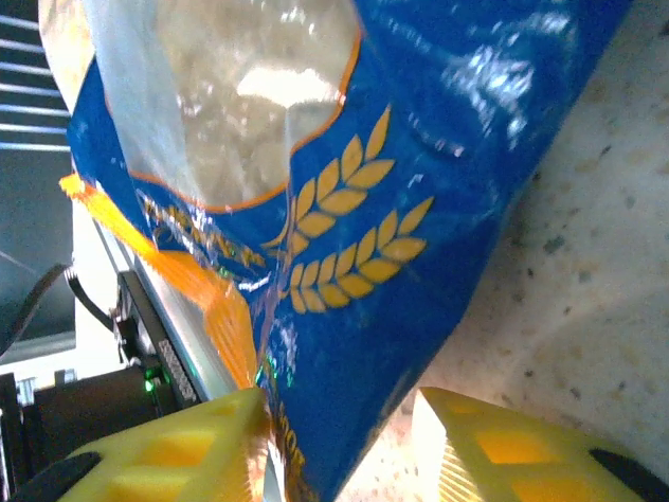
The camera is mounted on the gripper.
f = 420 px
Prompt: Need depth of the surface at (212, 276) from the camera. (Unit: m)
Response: 0.139 m, roughly.

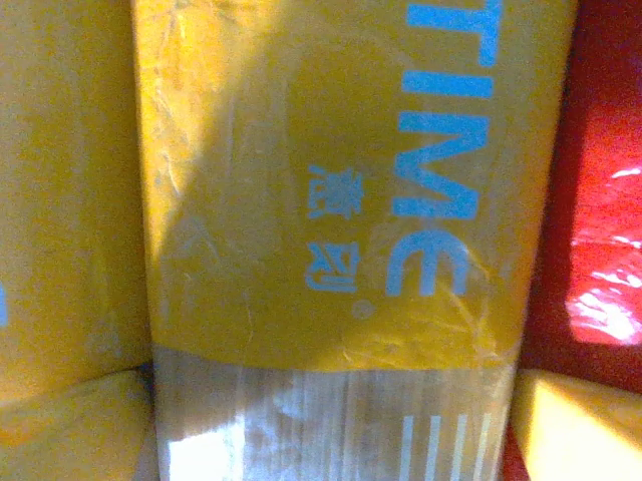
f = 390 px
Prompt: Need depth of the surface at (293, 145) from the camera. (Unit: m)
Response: 0.067 m, roughly.

